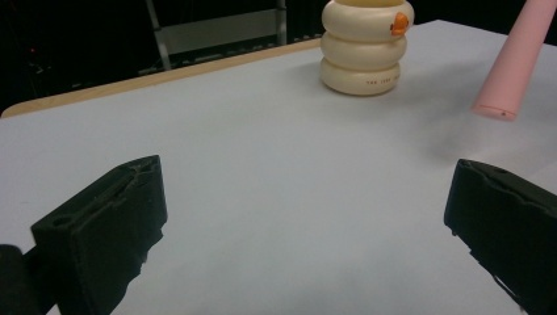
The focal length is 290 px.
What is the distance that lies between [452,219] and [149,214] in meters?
0.088

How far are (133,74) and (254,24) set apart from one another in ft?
2.526

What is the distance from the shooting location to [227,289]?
0.558ft

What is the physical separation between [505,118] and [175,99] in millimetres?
342

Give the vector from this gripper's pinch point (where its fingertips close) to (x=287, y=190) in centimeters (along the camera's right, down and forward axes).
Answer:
(-0.3, 1.9, 11.9)

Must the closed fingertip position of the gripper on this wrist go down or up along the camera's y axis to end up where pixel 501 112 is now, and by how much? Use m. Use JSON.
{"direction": "up", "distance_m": 0.040}

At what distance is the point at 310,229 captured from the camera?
20.2 centimetres

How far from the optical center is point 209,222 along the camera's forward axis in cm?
21.0

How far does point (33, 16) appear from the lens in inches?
56.61

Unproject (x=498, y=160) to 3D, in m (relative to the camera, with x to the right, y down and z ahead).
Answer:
(0.197, 0.002, 0.253)

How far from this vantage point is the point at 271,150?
27.5 cm

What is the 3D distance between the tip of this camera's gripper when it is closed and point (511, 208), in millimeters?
65

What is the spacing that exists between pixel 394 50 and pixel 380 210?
200mm

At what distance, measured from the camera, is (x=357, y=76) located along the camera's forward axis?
335 mm

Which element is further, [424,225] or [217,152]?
[217,152]

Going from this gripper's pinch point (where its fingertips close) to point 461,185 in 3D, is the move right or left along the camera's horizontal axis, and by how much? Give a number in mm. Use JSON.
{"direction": "right", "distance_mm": 44}

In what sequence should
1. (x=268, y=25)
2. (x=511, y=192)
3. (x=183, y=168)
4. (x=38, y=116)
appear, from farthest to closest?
(x=268, y=25) → (x=38, y=116) → (x=183, y=168) → (x=511, y=192)

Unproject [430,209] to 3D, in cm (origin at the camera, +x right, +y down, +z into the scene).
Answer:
(11.4, 3.9, 21.3)

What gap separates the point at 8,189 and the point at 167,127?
14.3cm

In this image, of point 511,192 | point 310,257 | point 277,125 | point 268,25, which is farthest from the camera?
point 268,25

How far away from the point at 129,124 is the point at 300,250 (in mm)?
247

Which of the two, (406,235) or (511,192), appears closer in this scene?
(511,192)

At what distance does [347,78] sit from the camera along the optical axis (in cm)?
34.1

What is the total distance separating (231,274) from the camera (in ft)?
0.582

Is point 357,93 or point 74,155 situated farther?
point 357,93

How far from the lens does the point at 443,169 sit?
0.806 ft

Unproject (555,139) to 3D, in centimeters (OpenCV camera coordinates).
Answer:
(26.7, -1.8, 27.4)
